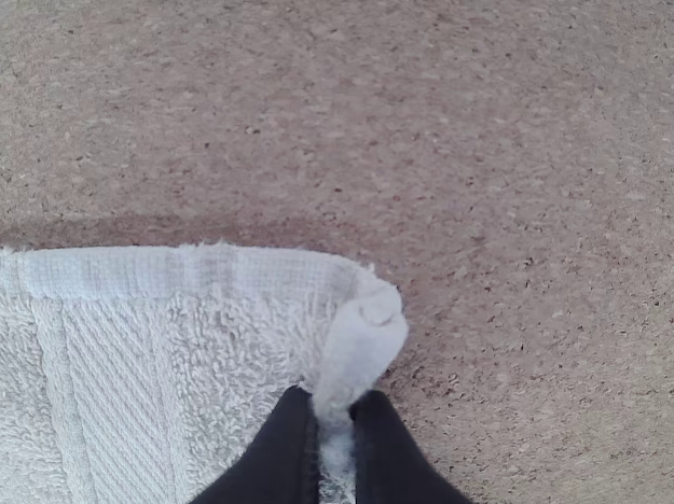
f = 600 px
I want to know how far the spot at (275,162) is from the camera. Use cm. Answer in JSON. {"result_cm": 9.5}
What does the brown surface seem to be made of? Cork or particle board.
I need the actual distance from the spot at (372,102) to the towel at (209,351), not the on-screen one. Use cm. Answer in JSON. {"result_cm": 4.9}
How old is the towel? Can't tell from the photo.
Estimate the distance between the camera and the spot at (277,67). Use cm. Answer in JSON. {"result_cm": 9.2}
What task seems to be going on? Gripping a towel's corner, perhaps to fold or move it.
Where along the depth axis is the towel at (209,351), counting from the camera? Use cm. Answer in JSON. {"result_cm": 9.7}
